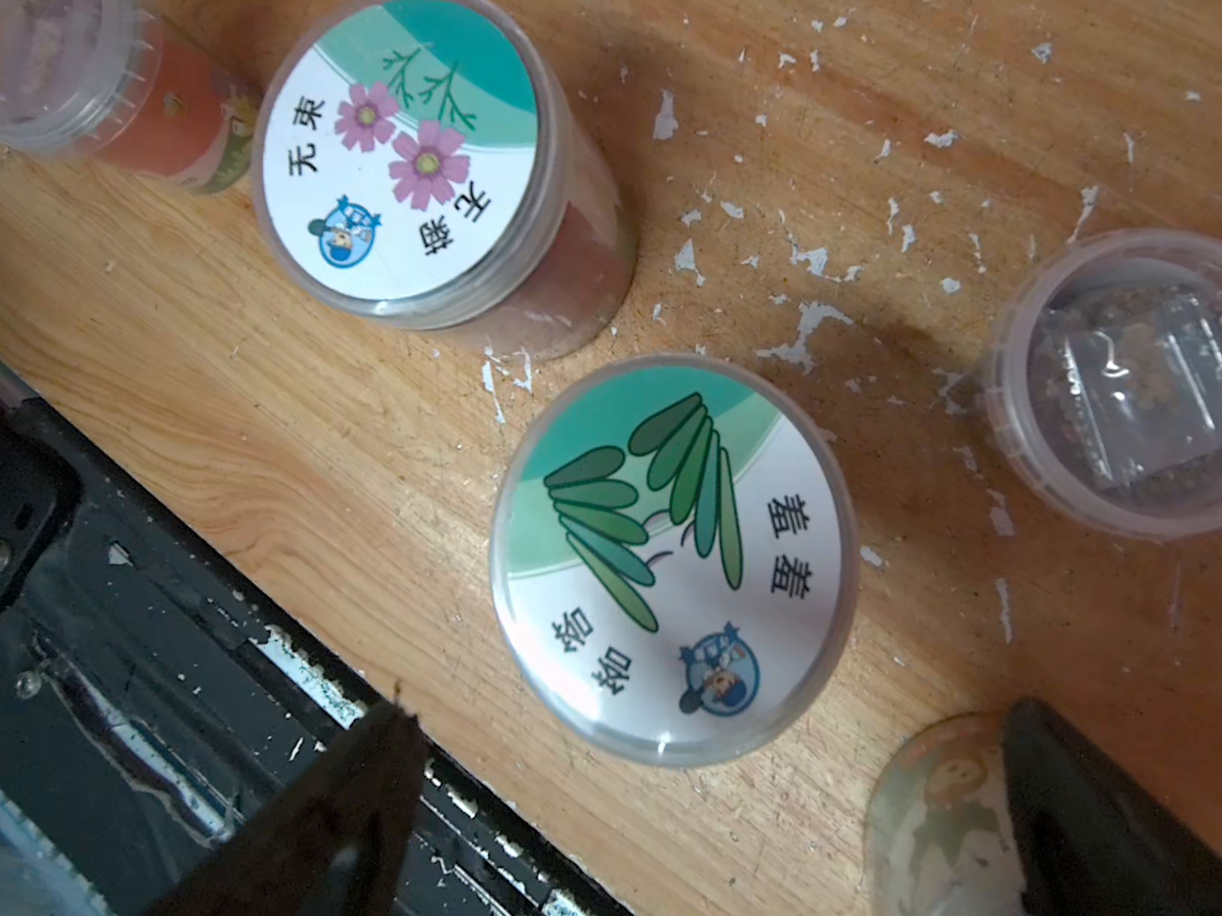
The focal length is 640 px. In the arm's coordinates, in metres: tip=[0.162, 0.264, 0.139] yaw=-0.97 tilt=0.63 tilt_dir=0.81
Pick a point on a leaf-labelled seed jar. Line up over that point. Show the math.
Leaf-labelled seed jar: pixel (670, 559)
Spot straight below the gripper: (738, 662)
Offset right in the image ≈ -0.016 m
Offset up in the image ≈ 0.019 m
Image right, in the arm's axes = (cos(yaw), sin(yaw)) = (cos(-0.97), sin(-0.97)) = (0.565, -0.825)
Image up, in the arm's axes = (-sin(yaw), cos(yaw)) = (0.825, 0.565)
Move = offset right · image right + offset up · image up = -0.016 · (0.565, -0.825) + 0.019 · (0.825, 0.565) = (0.007, 0.024) m
New position = tip + move = (0.162, 0.264) + (0.007, 0.024) = (0.169, 0.288) m
Length of the move = √(0.007² + 0.024²) = 0.025 m
Lined up before the move (within 0.02 m)? 0.025 ≥ 0.02, so no
